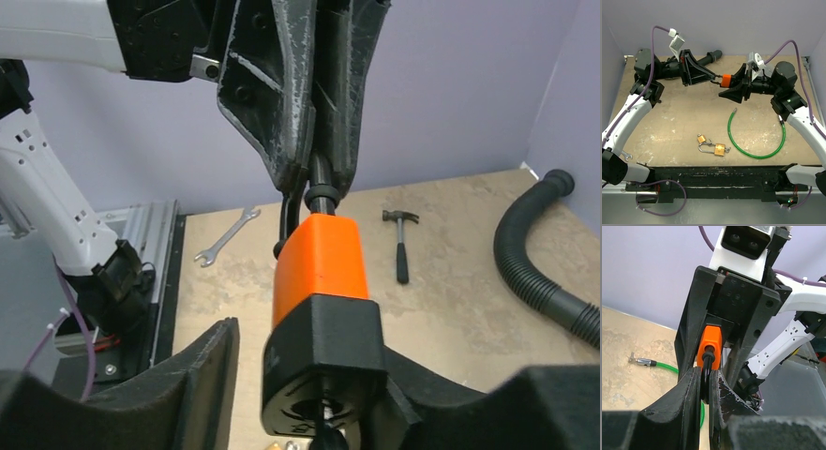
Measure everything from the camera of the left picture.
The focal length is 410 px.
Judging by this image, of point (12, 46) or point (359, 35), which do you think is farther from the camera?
point (12, 46)

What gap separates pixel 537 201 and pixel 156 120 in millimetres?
676

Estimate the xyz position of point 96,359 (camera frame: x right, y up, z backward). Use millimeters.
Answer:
(-284, -188, -558)

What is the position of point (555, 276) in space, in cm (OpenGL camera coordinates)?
(39.3, -7.9, -62.9)

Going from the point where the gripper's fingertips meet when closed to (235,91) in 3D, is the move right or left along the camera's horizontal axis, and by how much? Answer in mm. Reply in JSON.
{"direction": "left", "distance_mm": 23}

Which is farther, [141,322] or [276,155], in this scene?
[141,322]

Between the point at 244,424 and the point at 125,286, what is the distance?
23.5 centimetres

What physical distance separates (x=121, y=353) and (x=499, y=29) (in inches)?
30.97

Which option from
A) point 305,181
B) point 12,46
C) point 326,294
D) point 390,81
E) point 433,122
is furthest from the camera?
point 433,122

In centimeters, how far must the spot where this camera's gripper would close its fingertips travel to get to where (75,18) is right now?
26.4

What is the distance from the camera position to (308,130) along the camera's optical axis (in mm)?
130

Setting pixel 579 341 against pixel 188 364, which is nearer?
pixel 188 364

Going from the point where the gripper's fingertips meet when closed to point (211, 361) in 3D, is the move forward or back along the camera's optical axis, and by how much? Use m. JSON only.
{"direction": "back", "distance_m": 0.052}

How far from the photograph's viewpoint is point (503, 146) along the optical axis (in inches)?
33.18

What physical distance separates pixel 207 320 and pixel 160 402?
0.57m

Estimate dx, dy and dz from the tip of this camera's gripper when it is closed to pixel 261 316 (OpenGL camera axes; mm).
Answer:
(-54, -100, -463)

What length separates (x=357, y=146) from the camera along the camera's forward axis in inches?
5.28

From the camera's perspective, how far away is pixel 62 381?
53.7 centimetres

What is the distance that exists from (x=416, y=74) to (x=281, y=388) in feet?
2.40

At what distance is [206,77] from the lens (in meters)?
0.19

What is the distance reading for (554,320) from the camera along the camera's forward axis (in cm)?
55.7

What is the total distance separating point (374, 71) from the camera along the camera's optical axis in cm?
70.7

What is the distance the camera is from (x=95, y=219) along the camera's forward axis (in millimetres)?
492

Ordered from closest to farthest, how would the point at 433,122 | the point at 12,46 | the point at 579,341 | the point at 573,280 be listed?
the point at 12,46 → the point at 579,341 → the point at 573,280 → the point at 433,122

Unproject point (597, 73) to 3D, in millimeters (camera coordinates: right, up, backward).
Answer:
(476, 242, -656)

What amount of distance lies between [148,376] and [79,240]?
45.1 cm

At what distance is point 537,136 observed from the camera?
0.82m
